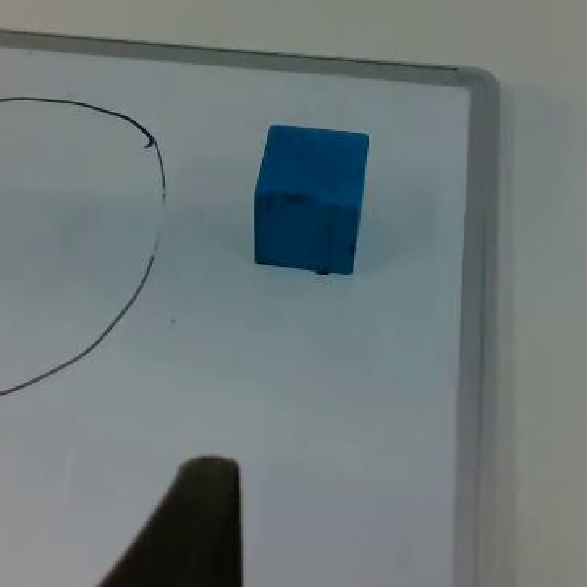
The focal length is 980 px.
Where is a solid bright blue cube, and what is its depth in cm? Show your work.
Position in the image: (312, 168)
Edges: (301, 267), (316, 130)
Size in pixels = √((316 - 301)² + (267 - 130)²) = 138 px
Actual size ≈ 6.7 cm
Depth = focal length × actual size / size in pixels = 980 × 6.7 / 138 = 47.6 cm
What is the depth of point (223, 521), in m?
0.10
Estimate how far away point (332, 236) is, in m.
0.47
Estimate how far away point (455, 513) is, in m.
0.40
